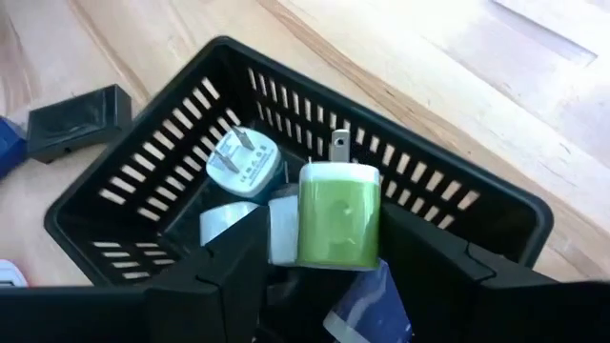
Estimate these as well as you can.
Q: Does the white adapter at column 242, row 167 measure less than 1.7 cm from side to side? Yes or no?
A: no
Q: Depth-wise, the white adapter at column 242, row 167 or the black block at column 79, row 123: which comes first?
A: The white adapter is closest.
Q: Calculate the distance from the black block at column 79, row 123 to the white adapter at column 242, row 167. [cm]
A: Best guess: 12.6 cm.
